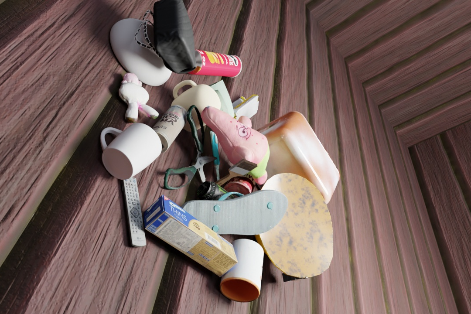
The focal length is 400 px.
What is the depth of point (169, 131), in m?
0.861
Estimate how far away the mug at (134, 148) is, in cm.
74.9
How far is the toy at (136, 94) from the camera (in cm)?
86.1
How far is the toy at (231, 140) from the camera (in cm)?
95.2
